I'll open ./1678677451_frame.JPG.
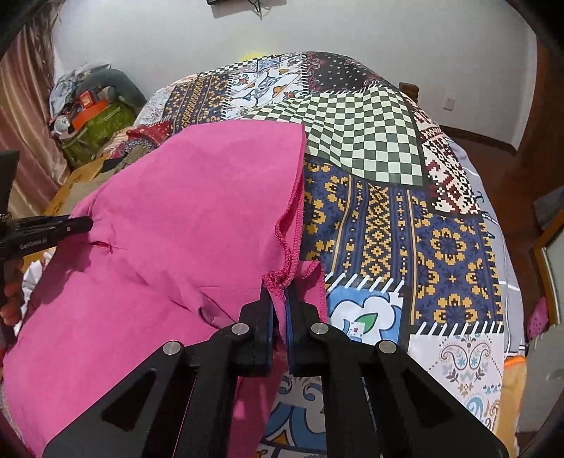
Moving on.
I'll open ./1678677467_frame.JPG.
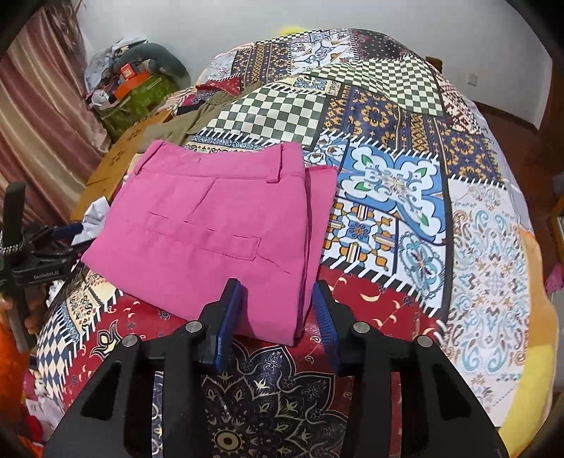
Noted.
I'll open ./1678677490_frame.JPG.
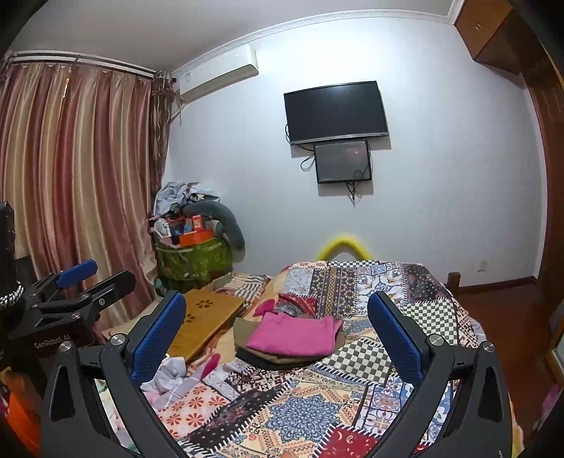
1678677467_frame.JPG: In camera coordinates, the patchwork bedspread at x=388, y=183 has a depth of 8.5 inches.
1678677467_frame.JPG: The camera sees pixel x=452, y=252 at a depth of 6.1 inches.
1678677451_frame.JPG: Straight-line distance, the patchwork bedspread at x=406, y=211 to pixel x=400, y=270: 2.8 inches.
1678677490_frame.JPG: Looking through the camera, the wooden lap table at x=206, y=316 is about 32.6 inches away.
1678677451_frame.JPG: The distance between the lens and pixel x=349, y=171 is 9.1 inches.
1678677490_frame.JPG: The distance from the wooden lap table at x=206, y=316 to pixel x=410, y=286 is 32.0 inches.
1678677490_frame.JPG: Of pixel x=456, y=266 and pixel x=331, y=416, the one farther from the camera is pixel x=456, y=266.
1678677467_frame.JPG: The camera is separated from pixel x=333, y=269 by 5.6 inches.
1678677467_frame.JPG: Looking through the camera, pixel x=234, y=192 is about 6.6 inches away.
